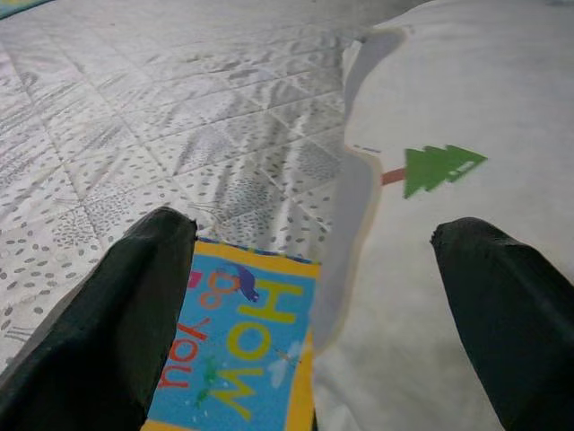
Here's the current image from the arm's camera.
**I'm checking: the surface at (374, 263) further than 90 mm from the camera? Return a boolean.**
True

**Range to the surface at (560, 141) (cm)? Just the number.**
19.7

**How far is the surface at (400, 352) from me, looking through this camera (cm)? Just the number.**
18.7

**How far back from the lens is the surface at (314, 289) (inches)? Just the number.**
12.4

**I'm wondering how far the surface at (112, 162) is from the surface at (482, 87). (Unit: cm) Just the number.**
41.1

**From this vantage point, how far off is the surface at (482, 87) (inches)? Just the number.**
9.8

